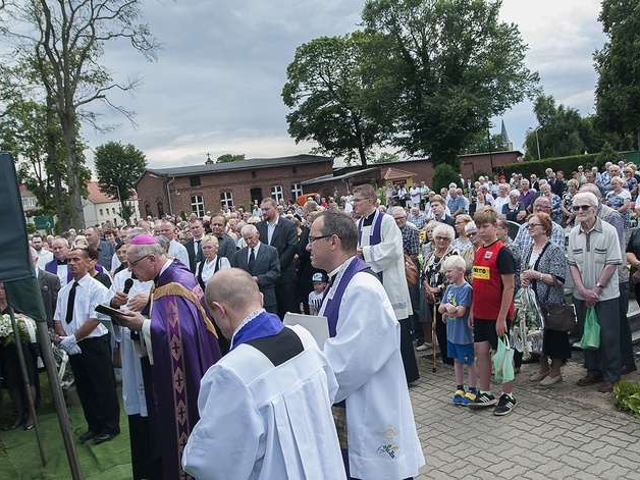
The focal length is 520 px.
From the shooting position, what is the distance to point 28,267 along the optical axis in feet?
12.1

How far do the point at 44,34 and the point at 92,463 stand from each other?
73.2 feet

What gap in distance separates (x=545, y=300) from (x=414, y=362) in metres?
1.74

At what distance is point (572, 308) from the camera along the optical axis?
530cm

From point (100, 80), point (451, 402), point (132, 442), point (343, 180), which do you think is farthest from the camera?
point (343, 180)

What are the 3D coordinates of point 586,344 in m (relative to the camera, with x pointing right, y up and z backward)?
(2.86, -1.13, -5.46)

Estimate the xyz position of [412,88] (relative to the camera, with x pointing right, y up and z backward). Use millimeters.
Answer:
(7229, 11877, -40369)

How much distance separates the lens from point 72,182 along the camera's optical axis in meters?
22.6

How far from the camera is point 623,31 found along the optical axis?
116ft

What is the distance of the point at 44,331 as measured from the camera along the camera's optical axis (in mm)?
4075

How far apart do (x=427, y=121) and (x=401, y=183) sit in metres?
5.22

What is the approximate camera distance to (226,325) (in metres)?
2.22

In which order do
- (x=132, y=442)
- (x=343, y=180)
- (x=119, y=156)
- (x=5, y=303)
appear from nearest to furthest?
(x=132, y=442)
(x=5, y=303)
(x=343, y=180)
(x=119, y=156)

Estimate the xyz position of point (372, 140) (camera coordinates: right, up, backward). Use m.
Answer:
(5.50, 10.41, -53.98)

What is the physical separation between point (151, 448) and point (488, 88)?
38.7 metres

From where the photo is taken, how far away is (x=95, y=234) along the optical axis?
30.4ft

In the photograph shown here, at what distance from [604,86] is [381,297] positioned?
137 ft

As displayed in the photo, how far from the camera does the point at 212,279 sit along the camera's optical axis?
2.28 meters

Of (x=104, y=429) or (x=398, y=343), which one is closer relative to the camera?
(x=398, y=343)

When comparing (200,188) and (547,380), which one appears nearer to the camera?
(547,380)

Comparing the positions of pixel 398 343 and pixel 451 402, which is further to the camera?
pixel 451 402

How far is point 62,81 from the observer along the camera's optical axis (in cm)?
2349

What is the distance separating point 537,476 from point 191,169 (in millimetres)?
50511
